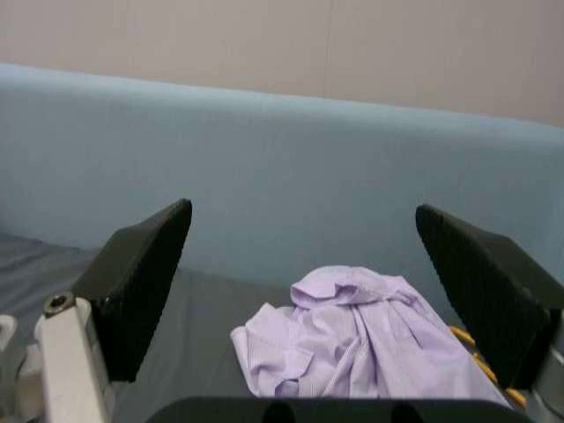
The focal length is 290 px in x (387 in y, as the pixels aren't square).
Input: Locate the shirt with one point.
Output: (360, 339)
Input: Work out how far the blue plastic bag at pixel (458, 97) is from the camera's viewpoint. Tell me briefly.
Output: There isn't a blue plastic bag in this view.
